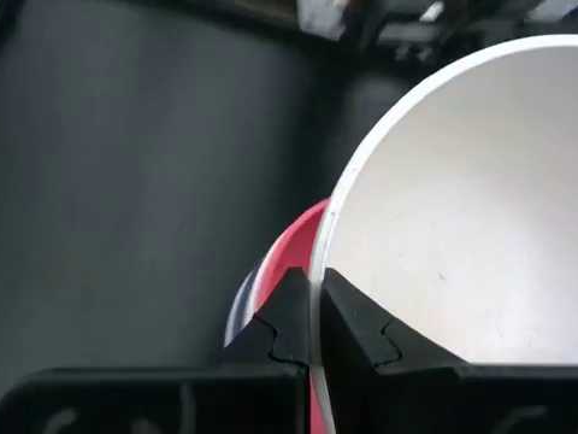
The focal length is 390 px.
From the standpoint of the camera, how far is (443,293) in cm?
14.0

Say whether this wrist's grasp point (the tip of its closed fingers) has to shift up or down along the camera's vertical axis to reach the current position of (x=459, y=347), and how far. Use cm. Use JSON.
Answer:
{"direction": "down", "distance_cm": 2.6}

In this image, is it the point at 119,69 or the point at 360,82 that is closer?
the point at 119,69

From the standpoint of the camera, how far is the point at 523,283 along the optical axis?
0.479 feet

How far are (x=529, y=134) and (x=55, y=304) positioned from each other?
0.26 meters

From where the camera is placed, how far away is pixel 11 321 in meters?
0.22

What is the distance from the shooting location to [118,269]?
0.26 metres

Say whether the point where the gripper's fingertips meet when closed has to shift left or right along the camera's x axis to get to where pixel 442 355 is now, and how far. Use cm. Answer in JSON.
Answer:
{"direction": "right", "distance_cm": 1.8}

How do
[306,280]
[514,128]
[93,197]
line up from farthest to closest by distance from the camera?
[93,197]
[514,128]
[306,280]

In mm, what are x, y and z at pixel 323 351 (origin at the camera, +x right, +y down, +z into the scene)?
(8, 31, 90)

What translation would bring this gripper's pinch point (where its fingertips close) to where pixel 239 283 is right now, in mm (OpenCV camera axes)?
(-43, 28, 170)

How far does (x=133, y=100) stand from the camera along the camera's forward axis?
31.7cm

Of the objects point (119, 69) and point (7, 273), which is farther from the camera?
point (119, 69)

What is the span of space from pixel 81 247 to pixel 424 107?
23.1 cm

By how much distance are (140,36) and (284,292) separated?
1.130ft

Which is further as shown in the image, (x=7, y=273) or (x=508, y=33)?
(x=508, y=33)

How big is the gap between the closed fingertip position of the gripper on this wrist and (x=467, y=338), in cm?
7.0

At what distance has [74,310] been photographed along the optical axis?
23.5 centimetres

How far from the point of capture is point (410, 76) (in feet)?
1.50

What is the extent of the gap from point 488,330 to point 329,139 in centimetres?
25.8

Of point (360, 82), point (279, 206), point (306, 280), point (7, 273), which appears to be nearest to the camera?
point (306, 280)

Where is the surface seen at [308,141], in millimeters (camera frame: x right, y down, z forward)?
(18, -69, 362)

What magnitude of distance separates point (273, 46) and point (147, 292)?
28.1 cm

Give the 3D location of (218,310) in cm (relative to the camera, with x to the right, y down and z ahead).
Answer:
(-4.9, 6.4, 26.6)

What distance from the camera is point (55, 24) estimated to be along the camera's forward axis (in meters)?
0.32

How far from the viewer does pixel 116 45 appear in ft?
1.10

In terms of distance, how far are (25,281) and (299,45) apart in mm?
336
